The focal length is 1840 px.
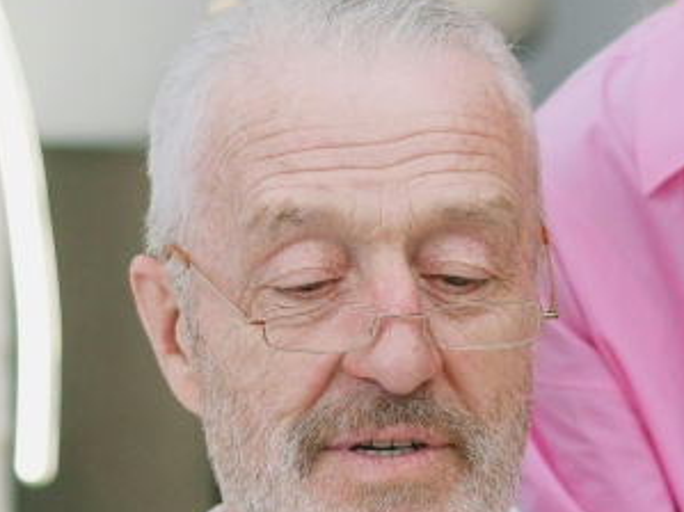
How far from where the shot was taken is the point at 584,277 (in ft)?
6.19

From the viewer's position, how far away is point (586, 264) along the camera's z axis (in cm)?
189

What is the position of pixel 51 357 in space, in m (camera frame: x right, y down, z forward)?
(-0.47, 0.17, 2.99)

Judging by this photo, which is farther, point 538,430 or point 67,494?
point 67,494

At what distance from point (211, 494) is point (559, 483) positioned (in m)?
2.13

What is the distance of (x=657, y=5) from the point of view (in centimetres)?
242

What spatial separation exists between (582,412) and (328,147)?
0.57 m

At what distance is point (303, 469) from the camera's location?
143 centimetres

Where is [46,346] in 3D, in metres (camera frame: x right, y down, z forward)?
(-0.47, 0.14, 2.94)

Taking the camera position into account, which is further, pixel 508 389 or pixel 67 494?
pixel 67 494

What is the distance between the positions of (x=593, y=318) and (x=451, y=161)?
1.56ft

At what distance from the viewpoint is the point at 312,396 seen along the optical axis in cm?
143

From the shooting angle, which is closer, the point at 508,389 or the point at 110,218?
the point at 508,389

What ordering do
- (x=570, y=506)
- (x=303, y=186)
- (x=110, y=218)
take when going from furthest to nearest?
1. (x=110, y=218)
2. (x=570, y=506)
3. (x=303, y=186)

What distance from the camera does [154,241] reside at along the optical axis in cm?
161

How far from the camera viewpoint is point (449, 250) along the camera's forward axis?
57.2 inches

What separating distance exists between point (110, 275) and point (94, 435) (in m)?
0.35

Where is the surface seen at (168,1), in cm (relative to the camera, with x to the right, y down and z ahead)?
(-40, -59, 431)

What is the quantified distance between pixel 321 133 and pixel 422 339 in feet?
0.61

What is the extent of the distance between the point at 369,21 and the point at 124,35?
2.79 m

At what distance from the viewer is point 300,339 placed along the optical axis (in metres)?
1.44

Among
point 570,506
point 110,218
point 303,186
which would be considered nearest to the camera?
point 303,186

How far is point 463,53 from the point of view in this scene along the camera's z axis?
1.52 metres
